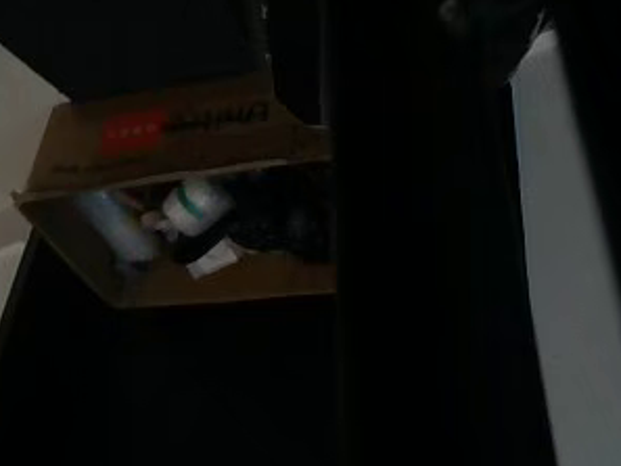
Operator: What's the z-distance of the point at <216, 105> from the camera? (in m)
Robot: Its depth is about 0.895 meters.
Operator: What distance separates the point at <88, 191> from the camera? (in m)
Robot: Estimated at 0.891 meters.
Operator: Depth of the point at <1, 318> from the viewer? (in m)
Robot: Estimated at 1.069 meters.
Operator: Looking at this photo, is the point at <111, 260> or the point at <266, 155> farther from where the picture was taken?
Robot: I think the point at <111, 260>.
Operator: The point at <74, 136> — depth? (in m)
Robot: It's 0.935 meters away.
Operator: Estimate how far from the lens the point at <80, 151> is. (in m)
Robot: About 0.922 meters from the camera.
